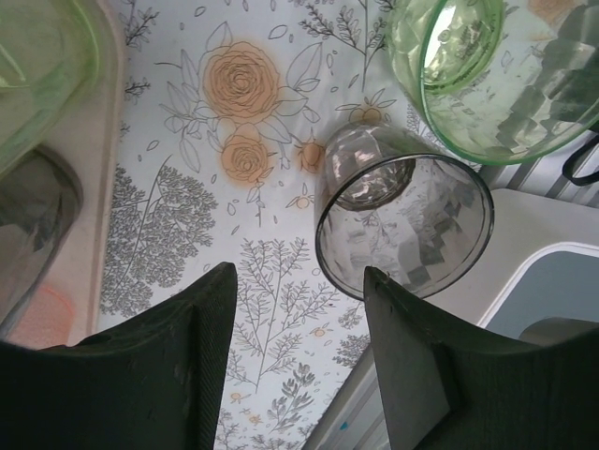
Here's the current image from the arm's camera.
Would a 6 inches advance of the TCP along its approach vector fall short of the translucent green plastic tumbler at pixel (506,94)? Yes or no?
no
How much approach distance remains between the fingertips and the smoky grey plastic tumbler at pixel (27,225) in inches? Leave out the unit.
0.7
Sideways move to line up with the translucent green plastic tumbler at pixel (506,94), please. Answer in inches.
right: 4.1
does the gripper need to shift right to line up with the smoky grey plastic tumbler at pixel (27,225)
Yes or no?
no
